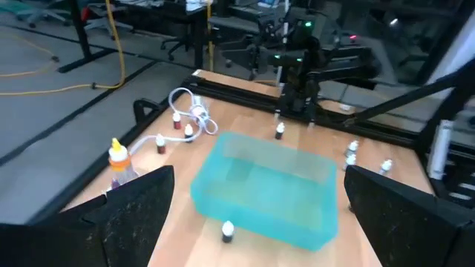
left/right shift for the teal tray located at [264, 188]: right 0.041 metres
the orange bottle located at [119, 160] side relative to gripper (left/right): left
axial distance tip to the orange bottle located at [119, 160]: 0.277 metres
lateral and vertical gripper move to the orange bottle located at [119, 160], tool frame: left 0.219 metres / down 0.125 metres
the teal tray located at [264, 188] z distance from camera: 0.513 metres
